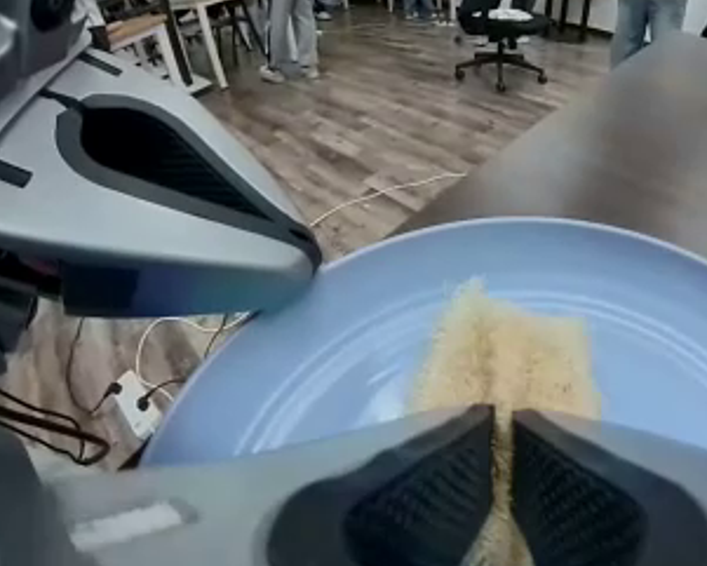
Which is nearer in depth, pixel (419, 81) or pixel (393, 402)?
pixel (393, 402)
Is pixel (320, 341) or pixel (297, 163) the nearer one?
pixel (320, 341)
How much further from the camera does pixel (339, 247) appear to be than pixel (384, 430)? Round it.
125 cm
What's the spatial distance between pixel (384, 430) and pixel (393, 402)? Round it.
4 cm
